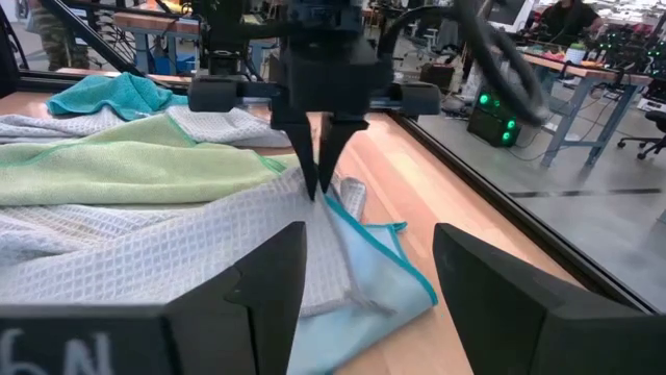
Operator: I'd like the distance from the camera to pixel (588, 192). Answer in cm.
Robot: 271.4 cm
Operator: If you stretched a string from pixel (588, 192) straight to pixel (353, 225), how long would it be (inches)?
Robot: 124.6 in
